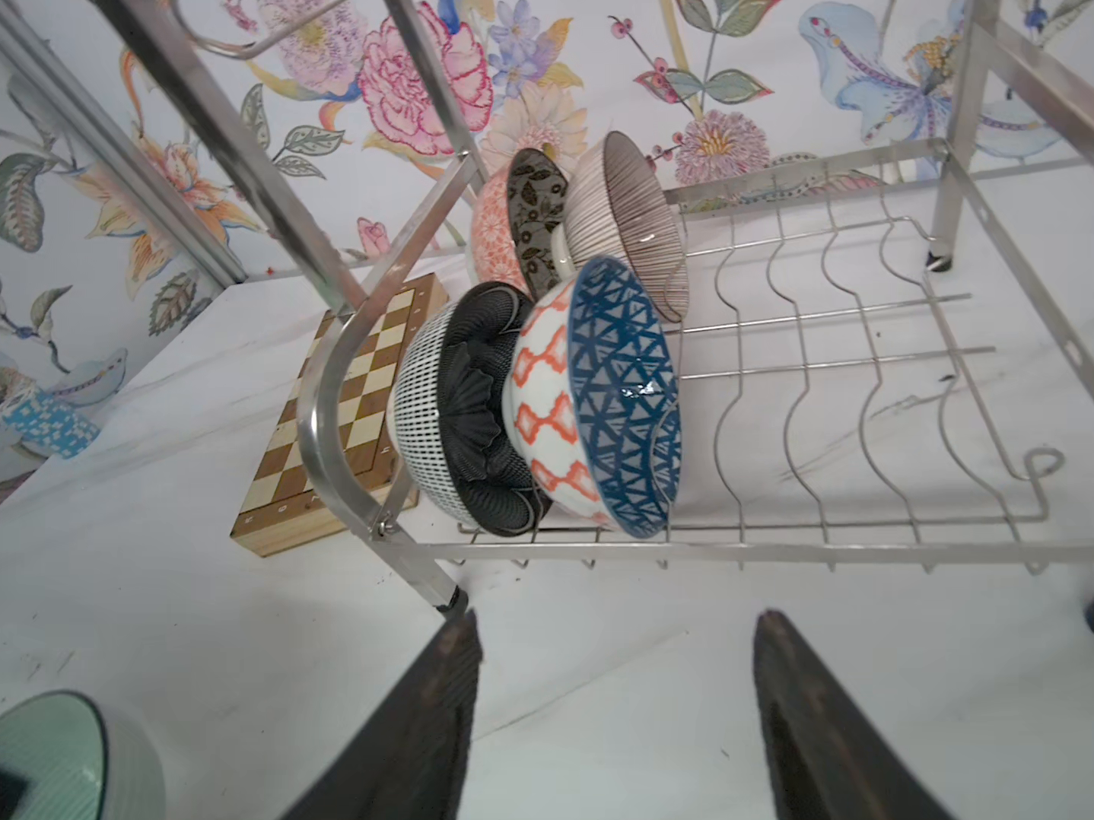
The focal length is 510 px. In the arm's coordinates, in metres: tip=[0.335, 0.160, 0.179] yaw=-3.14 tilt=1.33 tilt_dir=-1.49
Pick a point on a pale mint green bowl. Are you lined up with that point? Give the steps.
Pale mint green bowl: at (84, 756)
Going straight down, the gripper lands at: (726, 814)
Gap right in the picture ≈ -0.260 m
Gap up in the picture ≈ 0.019 m
Picture right, in the arm's axes = (cos(yaw), sin(yaw)) = (cos(-3.14), sin(-3.14)) = (-1.000, -0.002)
Picture up, in the arm's axes = (-sin(yaw), cos(yaw)) = (0.002, -1.000)
Move = gap right × picture right + gap up × picture up = -0.260 × (-1.000, -0.002) + 0.019 × (0.002, -1.000) = (0.260, -0.018) m
New position = tip + move = (0.335, 0.160) + (0.260, -0.018) = (0.595, 0.142) m
Distance to move = √(0.260² + (-0.018)²) = 0.261 m
Lined up (within 0.02 m)? 0.261 ≥ 0.02, so no
